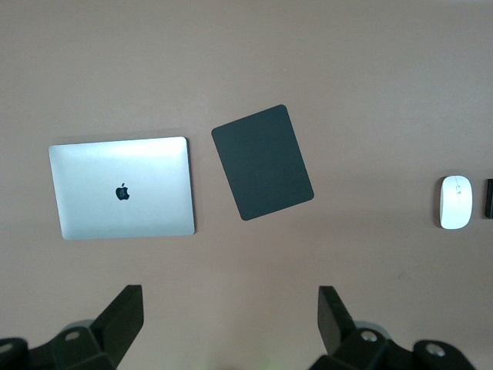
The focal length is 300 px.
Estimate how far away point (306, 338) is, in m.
0.69
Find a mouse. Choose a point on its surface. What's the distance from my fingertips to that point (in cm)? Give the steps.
Where the fingertips would meet: at (230, 301), depth ~ 16.4 cm
Mouse: at (456, 202), depth ~ 60.0 cm
Forward = object depth - fingertip depth = 60.0 - 16.4 = 43.6 cm
Right of the fingertips ~ 43.1 cm
Down from the fingertips ~ -3.4 cm
Distance = sqrt(forward**2 + right**2 + down**2) = sqrt(43.6**2 + 43.1**2 + (-3.4)**2) = 61.4 cm
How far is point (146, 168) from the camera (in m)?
0.63
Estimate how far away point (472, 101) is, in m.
0.59
